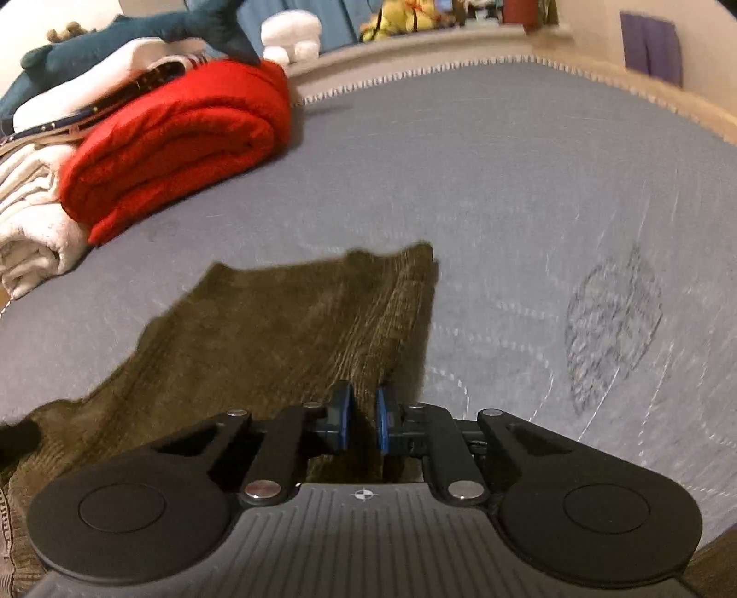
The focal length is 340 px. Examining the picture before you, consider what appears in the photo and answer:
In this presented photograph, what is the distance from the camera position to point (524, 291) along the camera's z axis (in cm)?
22.9

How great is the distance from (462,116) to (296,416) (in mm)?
598

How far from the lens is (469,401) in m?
0.185

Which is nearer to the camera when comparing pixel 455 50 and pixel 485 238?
pixel 485 238

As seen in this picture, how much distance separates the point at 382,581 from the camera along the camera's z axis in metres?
0.037

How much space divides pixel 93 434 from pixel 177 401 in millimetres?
81

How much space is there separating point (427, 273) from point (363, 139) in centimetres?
39.0

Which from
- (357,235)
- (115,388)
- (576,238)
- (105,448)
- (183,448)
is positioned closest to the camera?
(183,448)

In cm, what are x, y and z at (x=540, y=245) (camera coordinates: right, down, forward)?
(14.1, -5.2, 25.7)

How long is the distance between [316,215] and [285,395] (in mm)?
256

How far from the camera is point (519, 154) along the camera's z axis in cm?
37.7

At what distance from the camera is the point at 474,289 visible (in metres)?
0.244

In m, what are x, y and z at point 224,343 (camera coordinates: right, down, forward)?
(-0.104, 0.025, 0.232)

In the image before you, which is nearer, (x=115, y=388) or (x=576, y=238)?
(x=115, y=388)

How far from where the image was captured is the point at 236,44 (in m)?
0.568

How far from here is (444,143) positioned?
0.450 metres

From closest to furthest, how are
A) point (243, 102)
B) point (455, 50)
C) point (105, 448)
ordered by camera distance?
point (105, 448), point (243, 102), point (455, 50)

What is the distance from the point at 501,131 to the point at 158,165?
0.639 metres

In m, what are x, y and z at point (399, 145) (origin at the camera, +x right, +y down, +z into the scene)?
(0.046, -0.247, 0.482)

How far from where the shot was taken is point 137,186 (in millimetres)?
594

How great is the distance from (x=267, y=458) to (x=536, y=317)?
0.198 metres

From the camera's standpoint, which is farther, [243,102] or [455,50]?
[455,50]

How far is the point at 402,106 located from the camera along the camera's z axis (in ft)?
2.157
